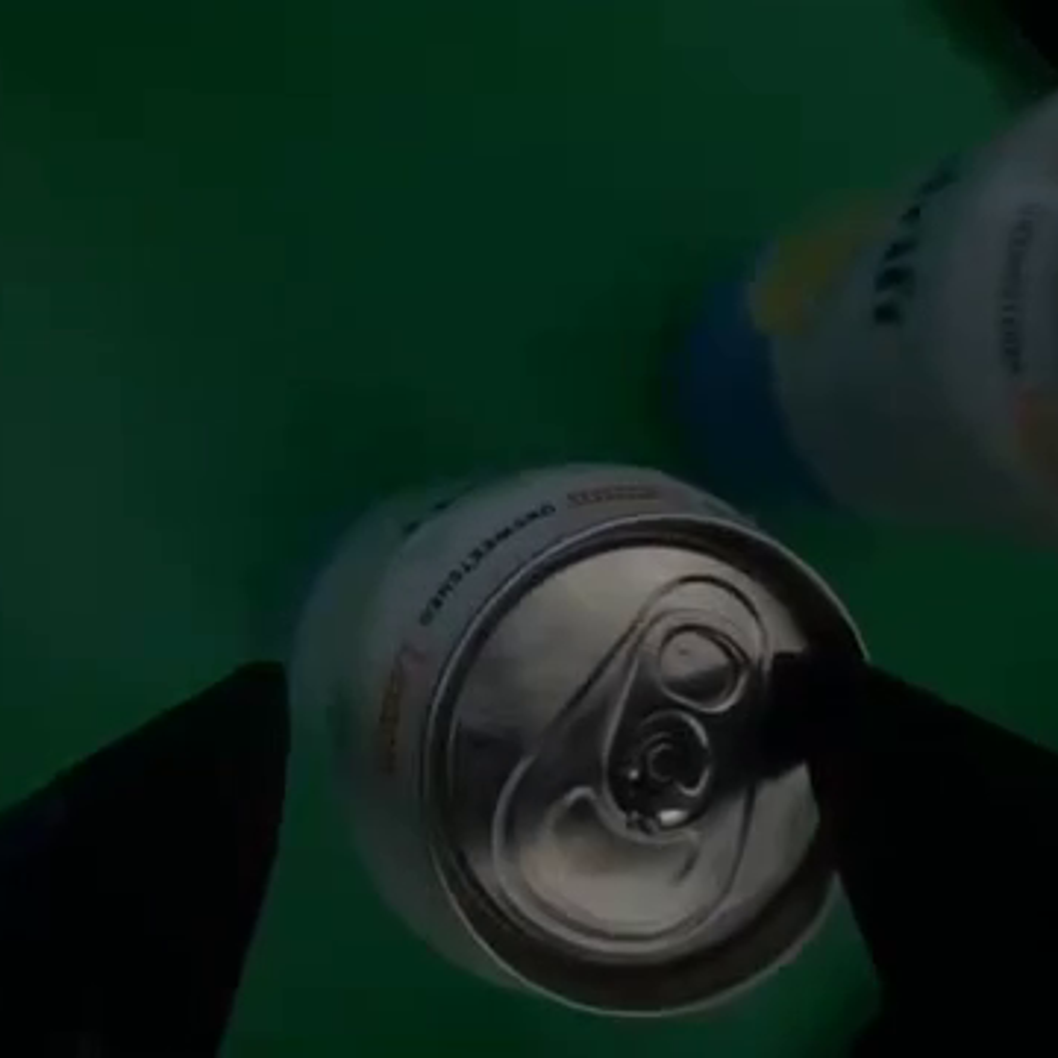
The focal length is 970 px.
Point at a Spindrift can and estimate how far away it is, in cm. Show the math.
Position in the image: (553, 615)
Endpoints: (537, 991), (599, 469)
Size in the image = √((599 - 537)² + (991 - 469)²) = 526 px
True size ≈ 6.1 cm
Depth = focal length · true size / size in the image = 970 · 6.1 / 526 = 11.2 cm
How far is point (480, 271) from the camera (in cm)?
21.1
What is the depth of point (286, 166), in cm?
20.6
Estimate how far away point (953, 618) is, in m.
0.227
